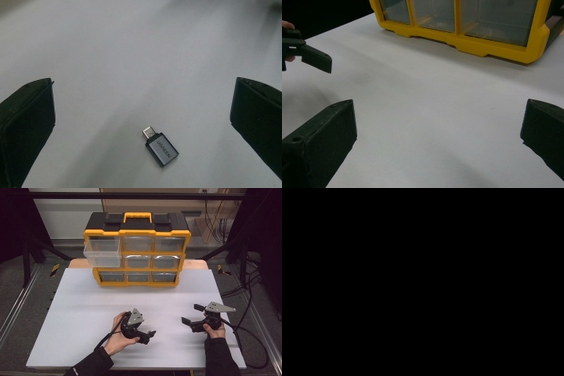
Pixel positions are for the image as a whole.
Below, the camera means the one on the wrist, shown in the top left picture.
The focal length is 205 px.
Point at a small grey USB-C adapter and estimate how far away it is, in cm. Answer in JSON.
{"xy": [161, 146], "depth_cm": 13.8}
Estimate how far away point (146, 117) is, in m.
0.156
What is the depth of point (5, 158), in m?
0.060
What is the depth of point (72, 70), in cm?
18.1
